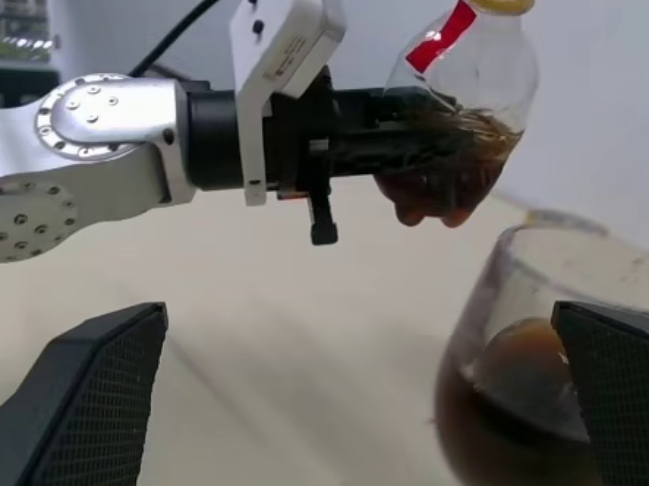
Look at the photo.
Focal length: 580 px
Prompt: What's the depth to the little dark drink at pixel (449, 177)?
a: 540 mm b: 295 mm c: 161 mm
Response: b

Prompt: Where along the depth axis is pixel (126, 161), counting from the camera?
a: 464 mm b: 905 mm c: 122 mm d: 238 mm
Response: d

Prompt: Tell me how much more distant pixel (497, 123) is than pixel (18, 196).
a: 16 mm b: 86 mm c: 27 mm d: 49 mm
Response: d

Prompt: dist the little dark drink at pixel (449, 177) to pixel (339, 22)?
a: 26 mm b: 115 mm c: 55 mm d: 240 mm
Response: b

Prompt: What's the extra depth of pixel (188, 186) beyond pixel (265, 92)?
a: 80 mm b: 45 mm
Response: b

